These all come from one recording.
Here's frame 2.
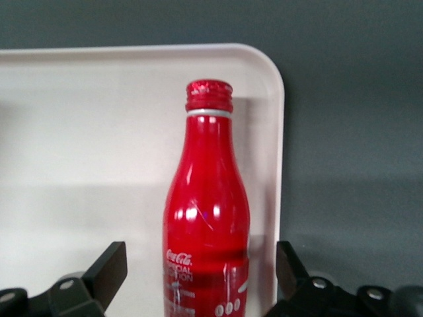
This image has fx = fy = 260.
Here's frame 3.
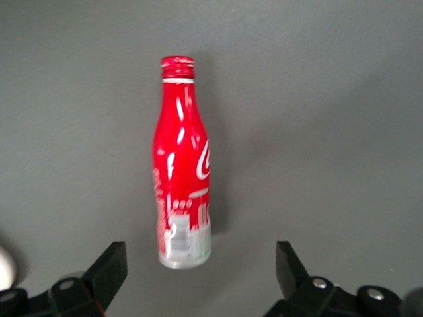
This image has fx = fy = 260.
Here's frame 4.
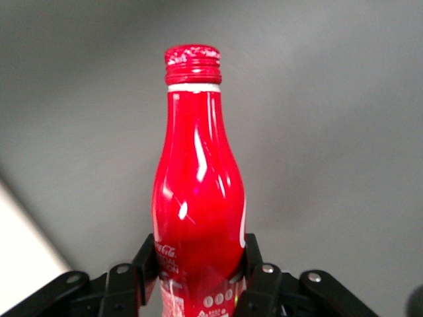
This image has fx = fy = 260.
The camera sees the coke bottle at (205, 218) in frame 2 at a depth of 5.7 inches.
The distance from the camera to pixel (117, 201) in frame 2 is 7.9 inches.
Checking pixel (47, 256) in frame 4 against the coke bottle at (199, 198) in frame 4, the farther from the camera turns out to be pixel (47, 256) in frame 4.
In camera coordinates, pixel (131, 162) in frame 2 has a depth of 8.0 inches.
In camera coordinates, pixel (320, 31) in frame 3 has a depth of 9.3 inches.
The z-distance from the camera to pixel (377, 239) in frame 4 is 12.9 inches.
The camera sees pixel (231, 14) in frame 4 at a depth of 11.5 inches.
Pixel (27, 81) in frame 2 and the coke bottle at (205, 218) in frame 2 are 7.8 inches apart.
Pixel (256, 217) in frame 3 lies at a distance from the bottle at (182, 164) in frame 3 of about 4.6 inches.
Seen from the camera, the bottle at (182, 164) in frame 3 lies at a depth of 7.8 inches.
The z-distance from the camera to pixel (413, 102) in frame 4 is 12.3 inches.
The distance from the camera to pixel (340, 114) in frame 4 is 12.2 inches.
